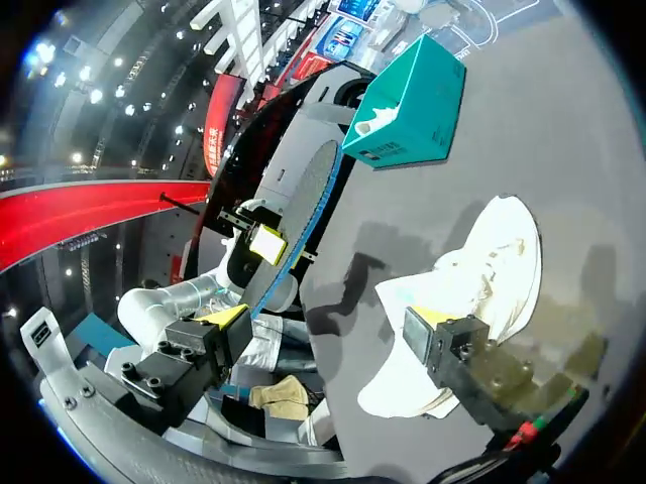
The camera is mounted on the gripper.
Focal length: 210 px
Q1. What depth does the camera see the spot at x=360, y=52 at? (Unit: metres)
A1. 3.879

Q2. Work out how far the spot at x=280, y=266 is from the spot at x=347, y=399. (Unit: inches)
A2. 15.3

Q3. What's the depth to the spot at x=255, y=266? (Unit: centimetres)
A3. 26.6

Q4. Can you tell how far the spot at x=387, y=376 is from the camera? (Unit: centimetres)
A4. 19.8

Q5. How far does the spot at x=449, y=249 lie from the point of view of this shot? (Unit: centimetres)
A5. 29.8

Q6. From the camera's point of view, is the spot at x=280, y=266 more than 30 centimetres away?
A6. no

